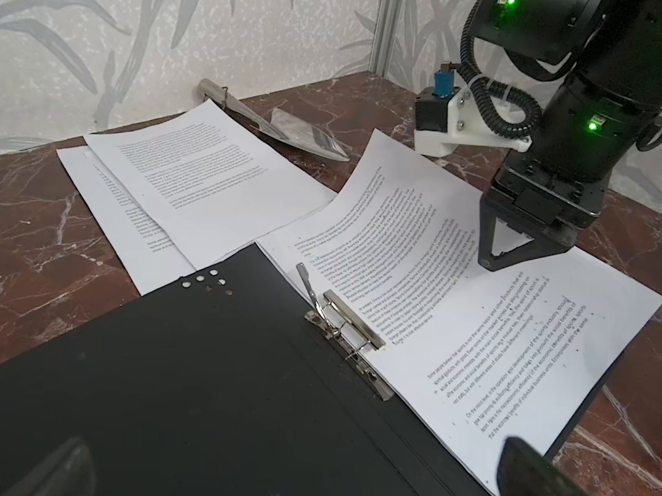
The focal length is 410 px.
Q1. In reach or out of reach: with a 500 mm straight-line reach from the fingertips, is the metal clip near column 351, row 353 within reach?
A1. Yes

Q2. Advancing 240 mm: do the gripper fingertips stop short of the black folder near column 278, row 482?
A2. No

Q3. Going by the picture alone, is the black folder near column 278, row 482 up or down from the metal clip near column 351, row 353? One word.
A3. Down

